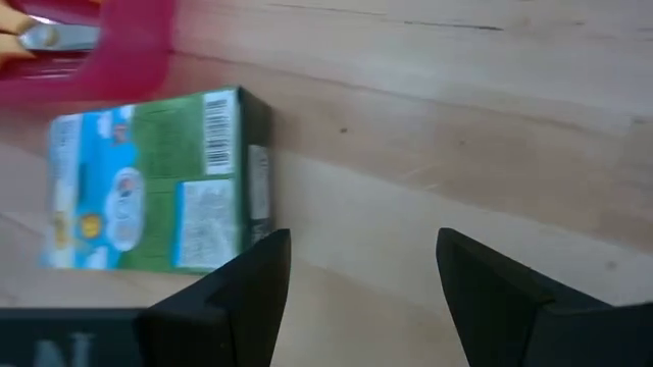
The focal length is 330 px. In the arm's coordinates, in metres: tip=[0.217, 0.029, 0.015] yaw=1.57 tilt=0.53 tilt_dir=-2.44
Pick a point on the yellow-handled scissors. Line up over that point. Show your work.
Yellow-handled scissors: pixel (33, 35)
Spot straight below the gripper: (380, 230)
Gap right in the image ≈ -0.217 m
Gap up in the image ≈ 0.116 m
Image right, in the arm's axes = (cos(yaw), sin(yaw)) = (cos(1.57), sin(1.57)) = (0.001, 1.000)
Image up, in the arm's axes = (-sin(yaw), cos(yaw)) = (-1.000, 0.001)
Move = gap right · image right + gap up · image up = -0.217 · (0.001, 1.000) + 0.116 · (-1.000, 0.001) = (-0.116, -0.217) m
New position = tip + move = (0.217, 0.029) + (-0.116, -0.217) = (0.101, -0.188) m
Length of the move = √((-0.116)² + (-0.217)²) = 0.246 m
Lined up before the move (within 0.02 m)? 0.246 ≥ 0.02, so no
